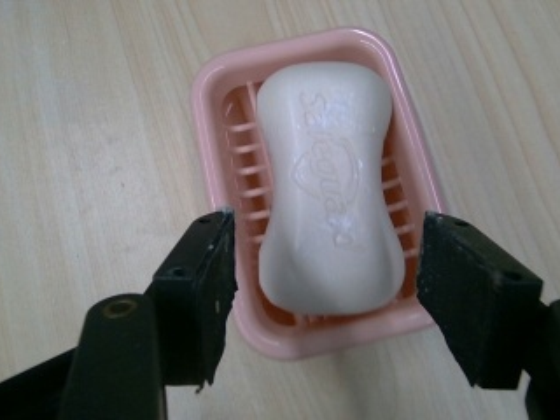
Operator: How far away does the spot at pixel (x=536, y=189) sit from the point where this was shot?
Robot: 17.2 cm or so.
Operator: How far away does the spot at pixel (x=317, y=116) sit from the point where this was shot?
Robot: 13.0 cm or so.
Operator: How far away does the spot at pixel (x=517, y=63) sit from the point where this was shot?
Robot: 18.2 cm or so.
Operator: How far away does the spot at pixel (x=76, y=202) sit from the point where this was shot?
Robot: 17.9 cm or so.
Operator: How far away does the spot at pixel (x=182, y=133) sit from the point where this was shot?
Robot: 18.2 cm or so.
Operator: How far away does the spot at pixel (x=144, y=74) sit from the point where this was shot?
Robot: 18.8 cm or so.
